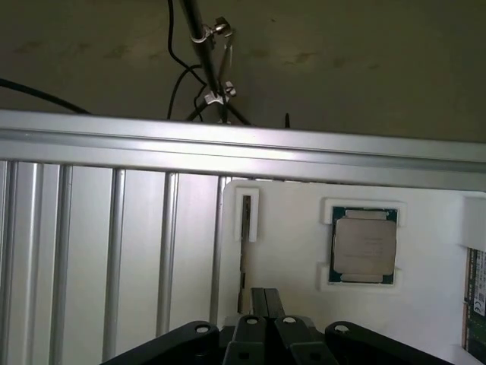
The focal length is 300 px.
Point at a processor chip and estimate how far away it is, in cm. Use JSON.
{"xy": [363, 252], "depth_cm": 20.2}
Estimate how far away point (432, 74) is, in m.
1.089
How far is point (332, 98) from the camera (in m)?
1.071
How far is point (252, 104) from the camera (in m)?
1.061
